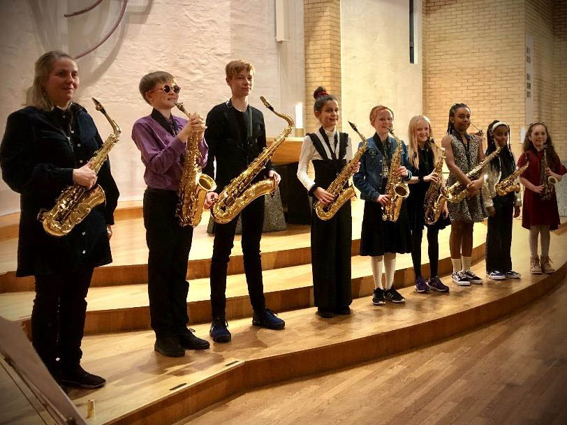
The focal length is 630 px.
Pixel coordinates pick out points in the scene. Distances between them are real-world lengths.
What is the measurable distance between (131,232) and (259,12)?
3.94 m

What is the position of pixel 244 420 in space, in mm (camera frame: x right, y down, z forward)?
(-192, 1031, 3143)

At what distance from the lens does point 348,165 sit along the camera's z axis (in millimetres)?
4214

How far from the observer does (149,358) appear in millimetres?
3489

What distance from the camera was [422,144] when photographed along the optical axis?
5.03 m

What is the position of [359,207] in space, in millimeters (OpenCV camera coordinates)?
(1046, -67, 8696)

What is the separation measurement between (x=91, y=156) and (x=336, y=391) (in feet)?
5.95

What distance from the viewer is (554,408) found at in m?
3.28

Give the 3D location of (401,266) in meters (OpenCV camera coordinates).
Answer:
(1.02, 0.46, 5.50)

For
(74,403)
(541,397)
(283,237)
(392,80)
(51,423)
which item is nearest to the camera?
(51,423)

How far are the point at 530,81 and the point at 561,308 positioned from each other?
7.21m

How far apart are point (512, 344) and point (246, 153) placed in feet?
7.39

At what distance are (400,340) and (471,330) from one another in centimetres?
81

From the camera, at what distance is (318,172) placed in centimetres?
429

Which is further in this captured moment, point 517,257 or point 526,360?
point 517,257

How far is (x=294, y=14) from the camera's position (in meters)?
9.20

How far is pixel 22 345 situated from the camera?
2.12 m

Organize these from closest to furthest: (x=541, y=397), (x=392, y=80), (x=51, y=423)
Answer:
1. (x=51, y=423)
2. (x=541, y=397)
3. (x=392, y=80)

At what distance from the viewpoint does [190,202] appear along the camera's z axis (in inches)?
133

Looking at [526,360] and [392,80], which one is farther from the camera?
[392,80]

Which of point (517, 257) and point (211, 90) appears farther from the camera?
point (211, 90)

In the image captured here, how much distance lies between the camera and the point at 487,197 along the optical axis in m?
5.34

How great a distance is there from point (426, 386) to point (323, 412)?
693mm
